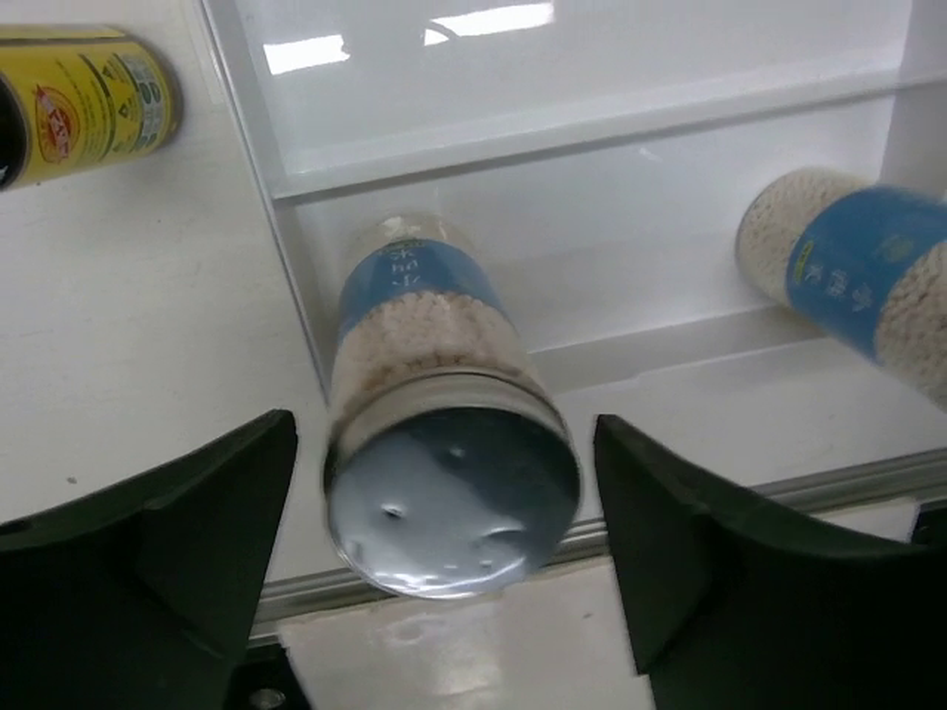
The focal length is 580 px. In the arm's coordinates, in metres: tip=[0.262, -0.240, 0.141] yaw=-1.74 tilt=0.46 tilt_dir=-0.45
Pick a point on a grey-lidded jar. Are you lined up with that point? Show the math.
Grey-lidded jar: pixel (452, 474)
Spot straight below the gripper: (441, 425)
Offset right in the picture ≈ 0.000 m
Offset up in the picture ≈ 0.005 m, after correcting for the viewing angle (in raw pixels, the point is below the landing spot)
Picture right, in the arm's axes = (cos(yaw), sin(yaw)) = (cos(-1.74), sin(-1.74)) = (-0.168, -0.986)
Picture up, in the arm's axes = (-sin(yaw), cos(yaw)) = (0.986, -0.168)
Move = offset right · picture right + offset up · picture up = 0.000 · (-0.168, -0.986) + 0.005 · (0.986, -0.168) = (0.005, -0.001) m
Goal = tip + move = (0.262, -0.240) + (0.005, -0.001) = (0.267, -0.241) m
Distance to move = √(0.005² + (-0.001)²) = 0.005 m
Lined up (within 0.02 m)? 0.005 < 0.02, so yes
